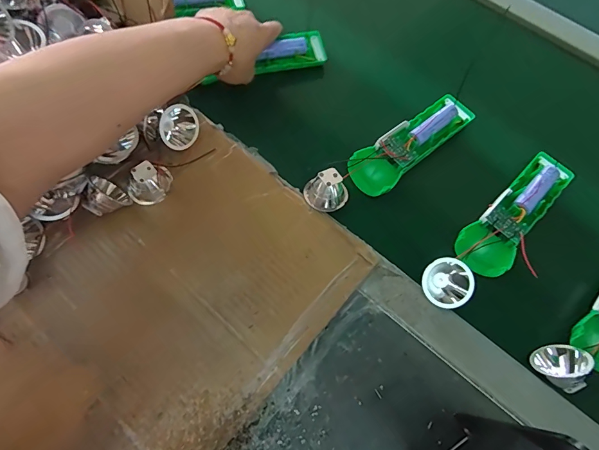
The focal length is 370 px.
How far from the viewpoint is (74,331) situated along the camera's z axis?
0.311 meters

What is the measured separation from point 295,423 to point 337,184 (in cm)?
21.1

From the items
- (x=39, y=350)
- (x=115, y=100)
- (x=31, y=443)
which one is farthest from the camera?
(x=39, y=350)

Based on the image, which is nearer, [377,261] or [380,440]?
[380,440]

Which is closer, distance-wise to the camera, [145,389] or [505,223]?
[145,389]

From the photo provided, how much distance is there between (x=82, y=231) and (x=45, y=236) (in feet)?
0.095

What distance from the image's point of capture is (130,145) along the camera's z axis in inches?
13.20

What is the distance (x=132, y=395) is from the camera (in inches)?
11.61

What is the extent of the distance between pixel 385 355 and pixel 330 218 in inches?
5.27

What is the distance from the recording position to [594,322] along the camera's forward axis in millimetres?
323

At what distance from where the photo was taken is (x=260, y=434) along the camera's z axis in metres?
0.293

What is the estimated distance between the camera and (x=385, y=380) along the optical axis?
31.2 cm

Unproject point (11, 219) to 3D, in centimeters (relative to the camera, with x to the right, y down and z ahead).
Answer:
(-14.2, -0.3, 18.2)

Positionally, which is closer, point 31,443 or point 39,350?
point 31,443

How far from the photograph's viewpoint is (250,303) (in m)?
0.334

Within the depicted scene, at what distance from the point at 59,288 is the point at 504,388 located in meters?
0.390

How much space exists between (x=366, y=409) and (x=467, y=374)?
0.093 meters

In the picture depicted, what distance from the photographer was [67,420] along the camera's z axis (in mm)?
281

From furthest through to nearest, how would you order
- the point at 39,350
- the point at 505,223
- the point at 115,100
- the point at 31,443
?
the point at 505,223 > the point at 39,350 > the point at 31,443 > the point at 115,100

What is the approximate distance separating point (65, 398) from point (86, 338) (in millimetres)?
46

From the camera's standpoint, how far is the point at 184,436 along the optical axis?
0.934 feet

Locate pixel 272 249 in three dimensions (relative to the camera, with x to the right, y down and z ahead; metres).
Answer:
(-0.025, 0.024, 0.352)

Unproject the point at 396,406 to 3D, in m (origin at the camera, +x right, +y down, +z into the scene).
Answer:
(0.080, 0.150, 0.305)
